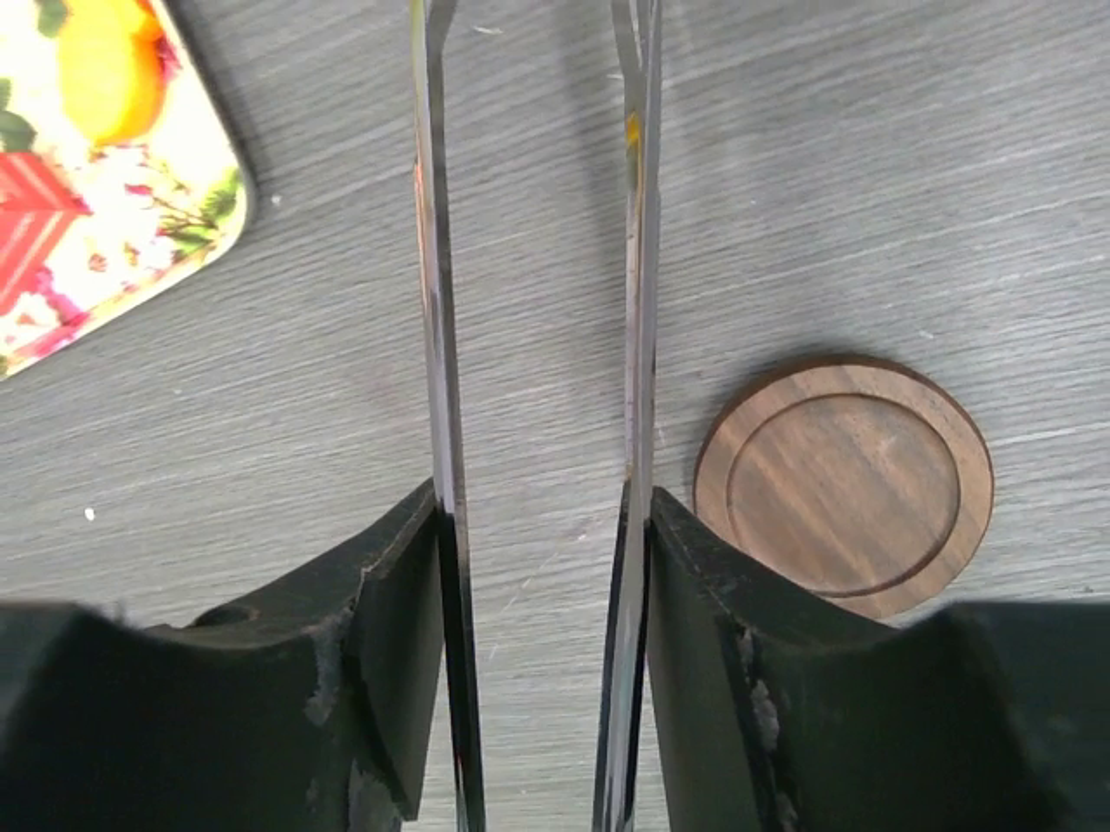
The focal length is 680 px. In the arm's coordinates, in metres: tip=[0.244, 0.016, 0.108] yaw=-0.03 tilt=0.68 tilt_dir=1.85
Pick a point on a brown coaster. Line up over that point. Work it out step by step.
Brown coaster: at (845, 472)
Where the gripper would land: (613, 407)
Error right in the picture ≈ 0.075 m
Error up in the picture ≈ -0.014 m
Picture right, in the arm's axes = (cos(yaw), sin(yaw)) = (cos(-0.03), sin(-0.03)) = (1.000, -0.030)
Picture up, in the arm's axes = (-sin(yaw), cos(yaw)) = (0.030, 1.000)
Move = error right × picture right + error up × picture up = 0.075 × (1.000, -0.030) + (-0.014) × (0.030, 1.000) = (0.075, -0.016) m
Goal = tip + move = (0.244, 0.016) + (0.075, -0.016) = (0.319, 0.000) m
Distance to move = √(0.075² + (-0.016)²) = 0.077 m
Already lined up (within 0.02 m)? 0.077 ≥ 0.02, so no
